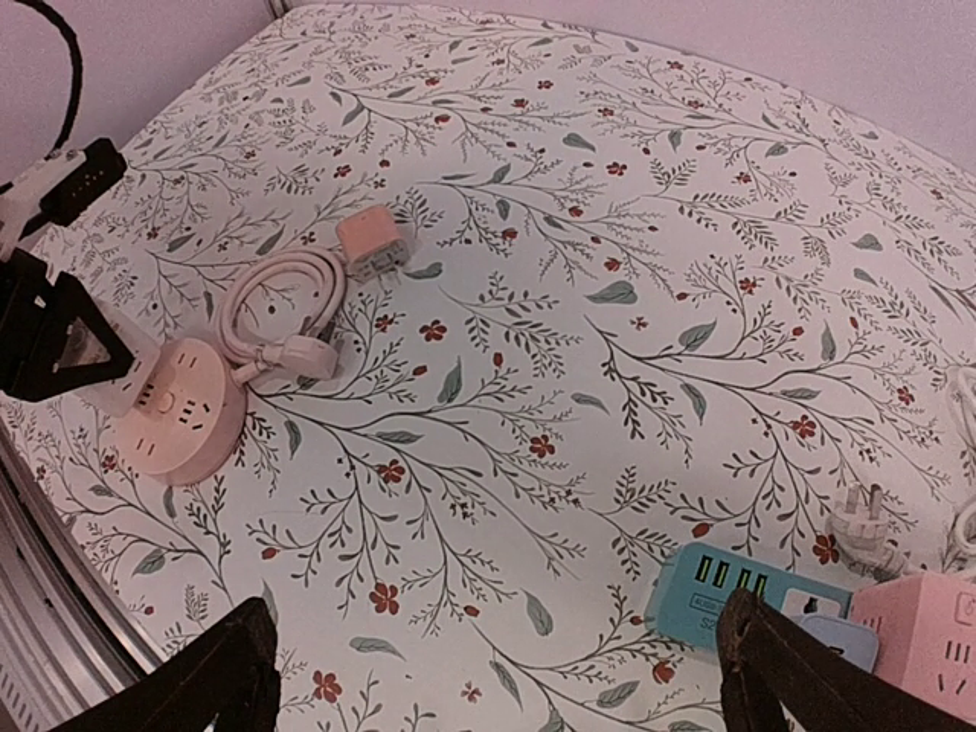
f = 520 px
Prompt: If the wrist camera were rolled a half turn about its viewing axis before the shot, which side of the pink socket cube located at (917, 598) would the blue USB charger block located at (699, 578) appear on, left or right?
Response: Right.

Prompt: Cutting a strip off one side of this photo to lose the pink socket cube located at (917, 598) but keep the blue USB charger block located at (699, 578), which side should I cut, right or left?
Response: Right.

